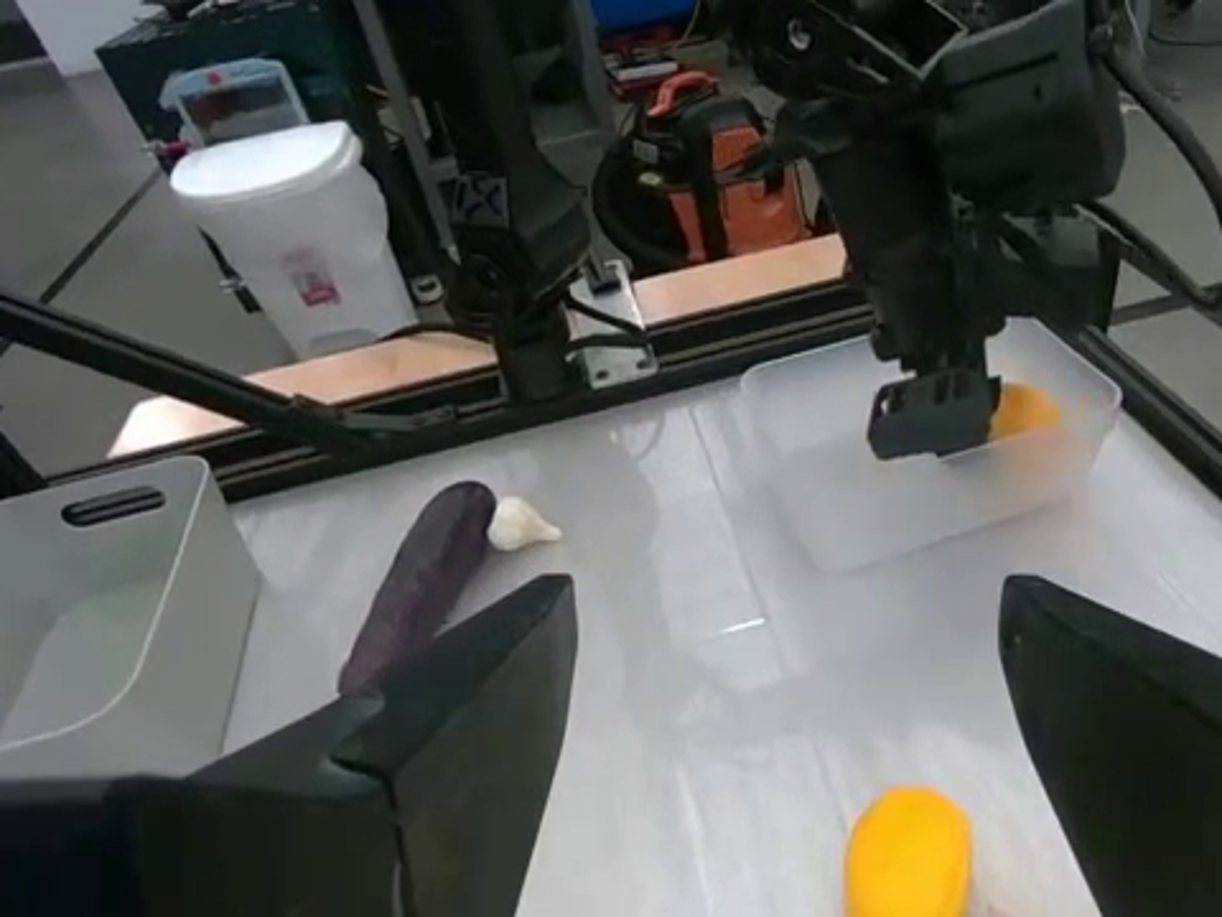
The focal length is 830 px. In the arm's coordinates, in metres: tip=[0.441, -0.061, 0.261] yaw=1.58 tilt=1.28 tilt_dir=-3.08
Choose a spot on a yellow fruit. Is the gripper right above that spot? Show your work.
Yellow fruit: pixel (907, 864)
Where the gripper would land: below the image
Gap right in the image ≈ 0.021 m
Gap up in the image ≈ 0.070 m
Image right, in the arm's axes = (cos(yaw), sin(yaw)) = (cos(1.58), sin(1.58)) = (-0.009, 1.000)
Image up, in the arm's axes = (-sin(yaw), cos(yaw)) = (-1.000, -0.009)
Move = gap right × image right + gap up × image up = 0.021 × (-0.009, 1.000) + 0.070 × (-1.000, -0.009) = (-0.070, 0.020) m
Target = tip + move = (0.441, -0.061) + (-0.070, 0.020) = (0.371, -0.041) m
Distance to move = √((-0.070)² + 0.020²) = 0.073 m
Lined up (within 0.02 m)? 0.073 ≥ 0.02, so no
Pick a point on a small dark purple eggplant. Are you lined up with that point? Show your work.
Small dark purple eggplant: pixel (444, 546)
Where the gripper would land: below the image
Gap right in the image ≈ -0.202 m
Gap up in the image ≈ 0.261 m
Image right, in the arm's axes = (cos(yaw), sin(yaw)) = (cos(1.58), sin(1.58)) = (-0.009, 1.000)
Image up, in the arm's axes = (-sin(yaw), cos(yaw)) = (-1.000, -0.009)
Move = gap right × image right + gap up × image up = -0.202 × (-0.009, 1.000) + 0.261 × (-1.000, -0.009) = (-0.259, -0.204) m
Target = tip + move = (0.441, -0.061) + (-0.259, -0.204) = (0.182, -0.265) m
Distance to move = √((-0.259)² + (-0.204)²) = 0.330 m
Lined up (within 0.02 m)? 0.330 ≥ 0.02, so no
